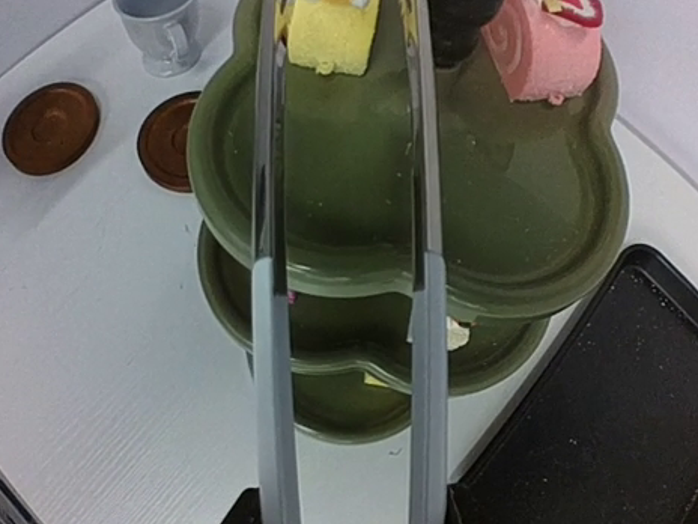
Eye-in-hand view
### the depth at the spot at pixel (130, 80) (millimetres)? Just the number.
494

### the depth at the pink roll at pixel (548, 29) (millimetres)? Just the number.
180

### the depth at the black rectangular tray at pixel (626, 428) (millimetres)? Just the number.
415

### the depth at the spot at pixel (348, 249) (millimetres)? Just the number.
185

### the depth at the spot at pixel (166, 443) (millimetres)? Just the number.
377

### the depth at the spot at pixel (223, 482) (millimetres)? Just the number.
371

